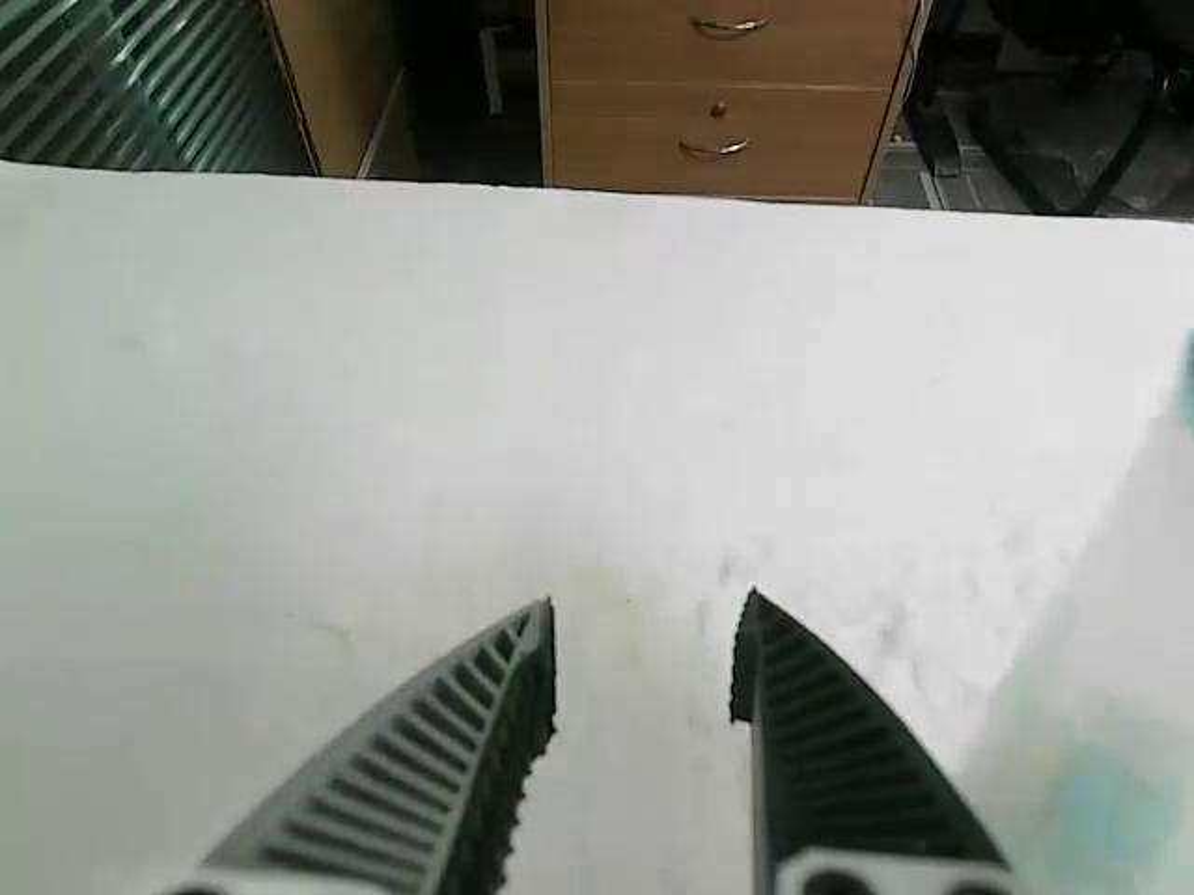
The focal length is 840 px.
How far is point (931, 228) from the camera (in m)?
0.50
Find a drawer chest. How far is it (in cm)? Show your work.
Pixel: (719, 97)
Edge pixels: (541, 101), (900, 101)
Apparent span = 900 - 541 = 359 px
Actual span ≈ 54.8 cm
Depth = focal length × actual span / apparent span = 840 × 54.8 / 359 = 128.2 cm
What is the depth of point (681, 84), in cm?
125.6
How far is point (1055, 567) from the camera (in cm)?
34.8
